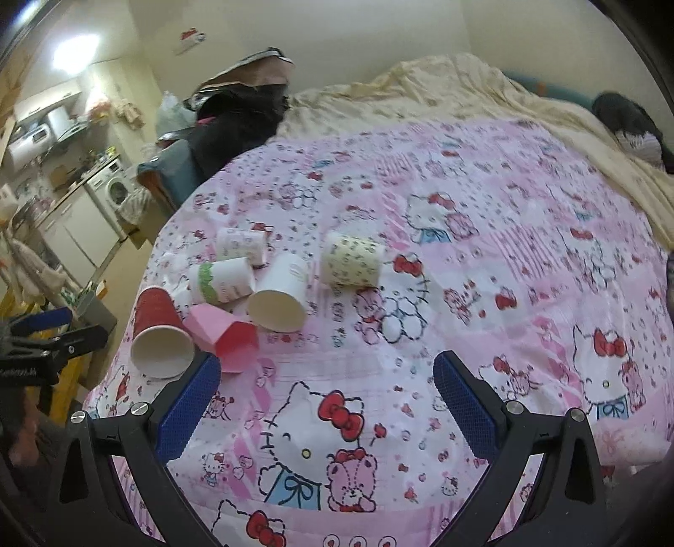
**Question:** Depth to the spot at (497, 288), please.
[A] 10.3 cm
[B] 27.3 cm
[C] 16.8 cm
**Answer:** B

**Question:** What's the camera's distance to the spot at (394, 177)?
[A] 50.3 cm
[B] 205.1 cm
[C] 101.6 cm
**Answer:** A

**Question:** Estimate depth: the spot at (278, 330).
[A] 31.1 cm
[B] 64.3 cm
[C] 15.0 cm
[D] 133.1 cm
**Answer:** A

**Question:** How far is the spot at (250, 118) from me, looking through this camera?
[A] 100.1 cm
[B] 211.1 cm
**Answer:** A

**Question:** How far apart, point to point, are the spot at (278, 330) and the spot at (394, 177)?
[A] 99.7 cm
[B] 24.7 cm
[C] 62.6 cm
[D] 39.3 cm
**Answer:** D

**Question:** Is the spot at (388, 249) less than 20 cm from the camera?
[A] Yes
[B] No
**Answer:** B

